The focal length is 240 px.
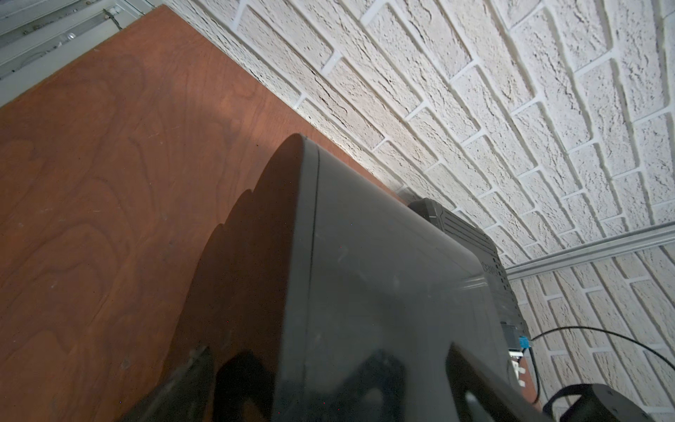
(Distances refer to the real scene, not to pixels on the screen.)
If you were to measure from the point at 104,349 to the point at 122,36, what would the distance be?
1.028 feet

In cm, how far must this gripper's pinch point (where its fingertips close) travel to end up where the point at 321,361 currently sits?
1.3

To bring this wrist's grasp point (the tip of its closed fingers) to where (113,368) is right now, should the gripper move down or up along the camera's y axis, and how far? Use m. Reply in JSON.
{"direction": "down", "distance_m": 0.050}

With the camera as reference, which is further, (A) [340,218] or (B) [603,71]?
(B) [603,71]

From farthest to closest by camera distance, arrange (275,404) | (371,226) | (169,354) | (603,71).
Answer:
(603,71) > (169,354) > (371,226) > (275,404)

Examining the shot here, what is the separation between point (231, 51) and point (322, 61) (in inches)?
5.96

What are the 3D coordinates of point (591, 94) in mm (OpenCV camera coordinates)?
(438, -195, 400)

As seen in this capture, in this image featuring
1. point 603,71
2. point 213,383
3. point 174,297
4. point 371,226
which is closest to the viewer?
point 213,383

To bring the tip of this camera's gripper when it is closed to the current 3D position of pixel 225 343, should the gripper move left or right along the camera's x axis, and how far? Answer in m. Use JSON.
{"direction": "left", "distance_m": 0.047}

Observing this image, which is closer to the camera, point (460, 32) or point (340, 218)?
point (340, 218)

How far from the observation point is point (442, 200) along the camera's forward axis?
62.4 cm

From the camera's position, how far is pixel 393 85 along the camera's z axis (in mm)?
416

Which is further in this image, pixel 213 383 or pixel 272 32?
pixel 272 32

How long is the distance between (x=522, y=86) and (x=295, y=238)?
1.654 feet

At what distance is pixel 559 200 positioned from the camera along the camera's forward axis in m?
0.59

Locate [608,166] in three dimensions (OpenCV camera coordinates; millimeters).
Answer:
(588, -103, 504)

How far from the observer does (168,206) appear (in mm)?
236

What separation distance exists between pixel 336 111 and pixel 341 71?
0.222ft

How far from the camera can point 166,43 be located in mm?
308

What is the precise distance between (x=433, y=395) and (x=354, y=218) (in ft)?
0.28

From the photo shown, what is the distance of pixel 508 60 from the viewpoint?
0.37 meters

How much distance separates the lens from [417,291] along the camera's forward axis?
0.13m

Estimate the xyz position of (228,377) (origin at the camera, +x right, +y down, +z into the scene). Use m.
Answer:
(-0.039, 0.056, 0.088)

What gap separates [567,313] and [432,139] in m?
0.68

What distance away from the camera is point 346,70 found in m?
0.40

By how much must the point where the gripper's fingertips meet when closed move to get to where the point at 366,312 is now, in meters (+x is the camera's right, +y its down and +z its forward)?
(0.015, -0.012, 0.008)

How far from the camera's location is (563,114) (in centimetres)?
43.1
